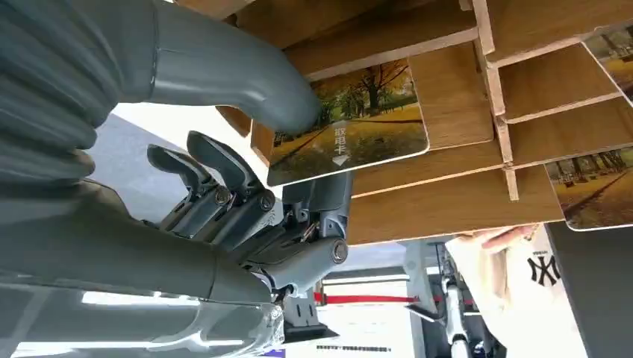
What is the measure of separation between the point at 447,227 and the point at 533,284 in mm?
698

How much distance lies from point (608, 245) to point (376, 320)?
7.868m

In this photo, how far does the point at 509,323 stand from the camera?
718 mm

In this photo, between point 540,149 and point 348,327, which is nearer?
point 540,149

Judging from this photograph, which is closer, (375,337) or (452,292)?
(452,292)

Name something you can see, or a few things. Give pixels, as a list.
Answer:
- card [351,134]

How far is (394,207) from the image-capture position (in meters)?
0.183

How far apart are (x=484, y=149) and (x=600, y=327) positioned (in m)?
0.098

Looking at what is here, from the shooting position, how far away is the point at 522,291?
0.707 m

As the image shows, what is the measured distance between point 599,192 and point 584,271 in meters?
0.069

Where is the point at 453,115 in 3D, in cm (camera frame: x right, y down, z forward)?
(6.2, -3.0, 14.7)

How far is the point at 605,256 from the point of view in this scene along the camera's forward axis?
158 mm

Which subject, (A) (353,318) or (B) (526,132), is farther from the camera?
(A) (353,318)

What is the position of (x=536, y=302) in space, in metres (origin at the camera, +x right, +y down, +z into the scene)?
(0.469, 0.259, 0.684)

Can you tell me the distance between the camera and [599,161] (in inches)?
4.82

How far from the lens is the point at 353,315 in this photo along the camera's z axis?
745.1 centimetres

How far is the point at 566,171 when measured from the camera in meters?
0.126

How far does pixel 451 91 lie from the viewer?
0.152 m
